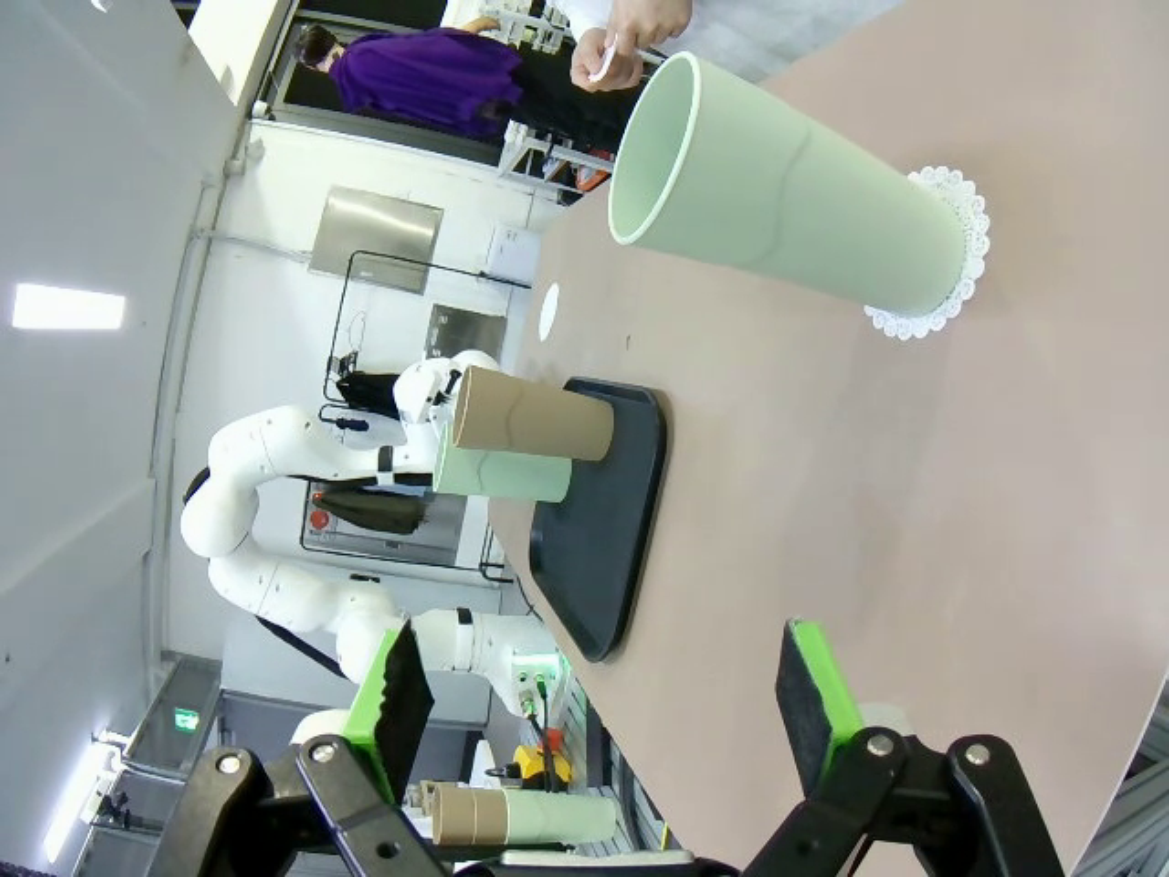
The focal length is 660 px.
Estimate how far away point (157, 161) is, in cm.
272.7
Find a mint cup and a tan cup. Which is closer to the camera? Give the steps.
Mint cup: at (727, 178), depth ~ 22.6 cm
Tan cup: at (505, 412), depth ~ 63.9 cm
Compare the depths: 22.6 < 63.9
Answer: mint cup
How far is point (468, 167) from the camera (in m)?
4.318
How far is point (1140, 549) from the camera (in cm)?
17.6
